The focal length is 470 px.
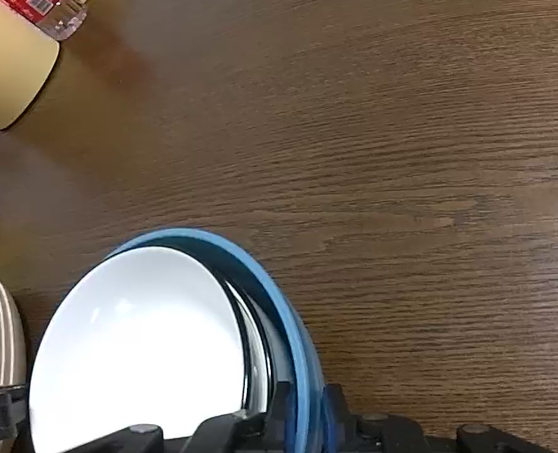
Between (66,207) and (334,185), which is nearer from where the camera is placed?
(334,185)

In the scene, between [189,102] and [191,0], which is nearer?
[189,102]

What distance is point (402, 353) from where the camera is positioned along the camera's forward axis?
0.205 meters

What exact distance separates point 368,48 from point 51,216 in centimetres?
30.4

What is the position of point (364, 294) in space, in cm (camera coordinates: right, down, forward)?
(4.2, 3.3, 22.5)

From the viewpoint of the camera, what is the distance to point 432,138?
0.240 m

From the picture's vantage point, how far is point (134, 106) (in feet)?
1.284

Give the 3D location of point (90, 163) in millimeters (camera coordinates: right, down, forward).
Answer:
(-167, -59, 392)

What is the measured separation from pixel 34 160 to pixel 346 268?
388mm

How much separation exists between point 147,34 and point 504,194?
38.0 centimetres

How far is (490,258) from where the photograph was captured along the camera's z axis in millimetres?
201

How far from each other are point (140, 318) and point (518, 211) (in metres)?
0.177

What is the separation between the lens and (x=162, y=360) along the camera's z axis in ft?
0.572

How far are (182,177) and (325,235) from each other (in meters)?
0.124

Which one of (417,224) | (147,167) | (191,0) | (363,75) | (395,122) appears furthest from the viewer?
(191,0)

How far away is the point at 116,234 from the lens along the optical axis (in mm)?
335

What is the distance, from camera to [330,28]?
1.023 feet

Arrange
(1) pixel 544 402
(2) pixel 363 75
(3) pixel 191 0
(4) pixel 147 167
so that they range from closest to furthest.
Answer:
(1) pixel 544 402, (2) pixel 363 75, (4) pixel 147 167, (3) pixel 191 0

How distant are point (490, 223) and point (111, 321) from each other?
0.177 metres

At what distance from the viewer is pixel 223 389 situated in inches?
6.13

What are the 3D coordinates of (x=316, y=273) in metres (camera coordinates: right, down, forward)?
(0.019, 0.024, 0.242)

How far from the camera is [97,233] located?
0.348 m
